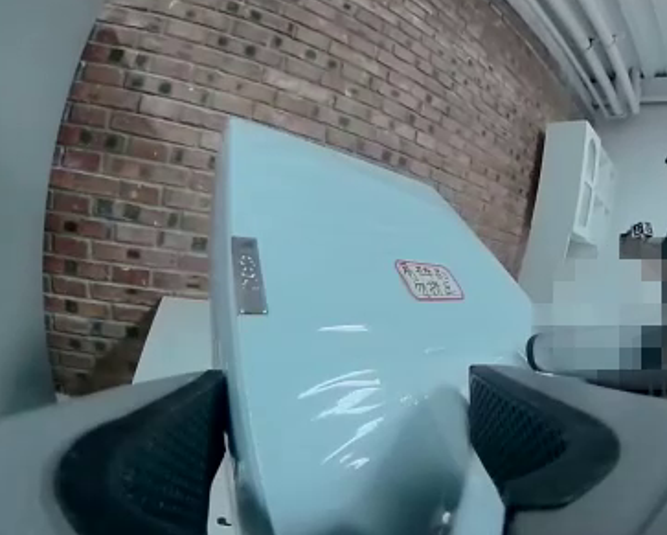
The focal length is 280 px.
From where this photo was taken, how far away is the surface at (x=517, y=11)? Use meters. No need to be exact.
1.04
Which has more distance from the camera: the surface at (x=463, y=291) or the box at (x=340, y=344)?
surface at (x=463, y=291)
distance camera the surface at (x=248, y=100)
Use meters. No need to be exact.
0.69
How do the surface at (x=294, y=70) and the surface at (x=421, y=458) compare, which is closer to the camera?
surface at (x=421, y=458)
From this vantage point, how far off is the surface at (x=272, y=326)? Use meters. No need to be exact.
0.09
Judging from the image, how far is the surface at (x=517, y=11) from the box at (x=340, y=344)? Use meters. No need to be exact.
2.09
